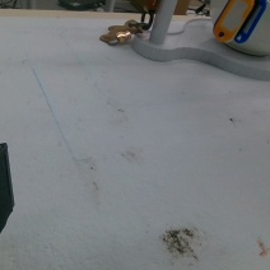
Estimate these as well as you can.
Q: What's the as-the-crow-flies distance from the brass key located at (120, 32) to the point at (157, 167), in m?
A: 0.219m
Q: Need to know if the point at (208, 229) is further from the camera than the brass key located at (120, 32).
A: no
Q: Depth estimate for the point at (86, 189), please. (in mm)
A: 183mm
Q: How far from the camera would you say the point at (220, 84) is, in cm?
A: 34.1cm
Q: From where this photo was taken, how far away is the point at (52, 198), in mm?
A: 172mm
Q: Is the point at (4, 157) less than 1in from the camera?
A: no
